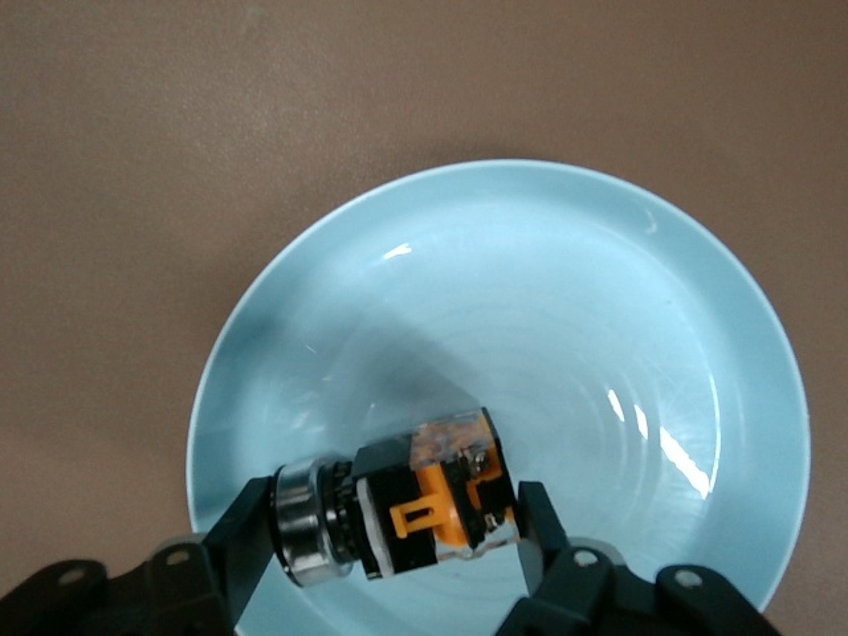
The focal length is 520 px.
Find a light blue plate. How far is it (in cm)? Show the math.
Location: (546, 294)
Edges: (226, 326), (805, 405)
Size in pixels = √((805 − 226)² + (405 − 326)²) = 584 px
True size ≈ 17.1 cm
Depth = focal length × true size ÷ size in pixels = 520 × 17.1 ÷ 584 = 15.2 cm
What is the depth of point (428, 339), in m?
0.163
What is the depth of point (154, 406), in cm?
16.6
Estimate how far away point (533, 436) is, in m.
0.168
